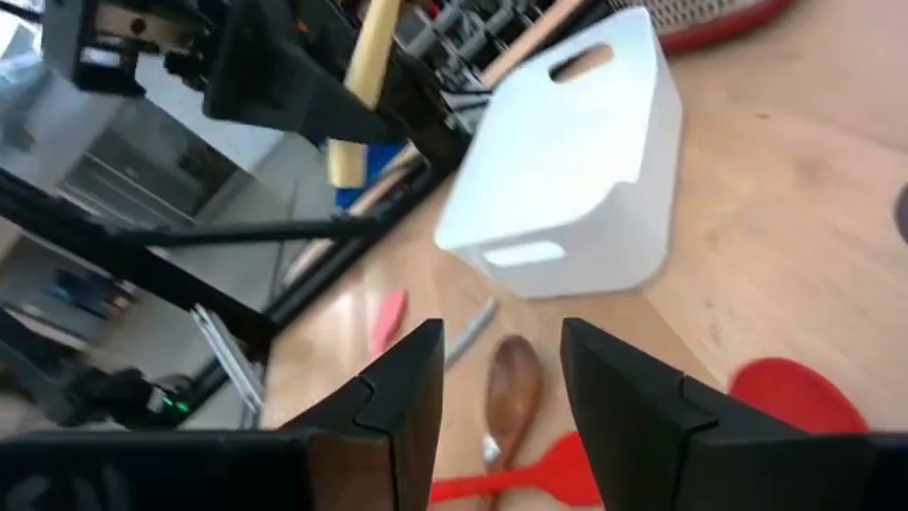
Robot, how far up or down in your own frame do you need to shift to line up with the brown spoon at (512, 391) (centimeters)? Answer: 12.8 centimetres down
the red spatula at (788, 398) less than 40 centimetres from the end effector fingertips Answer: yes
Tell me the sideways distance I'd have to cover to line up with the brown spoon at (512, 391). Report lengths in centimeters. Answer: 2.6 centimetres right
Work out how far the brown spoon at (512, 391) is from the camera's viewpoint. Report lengths in centimeters. Answer: 29.7 centimetres
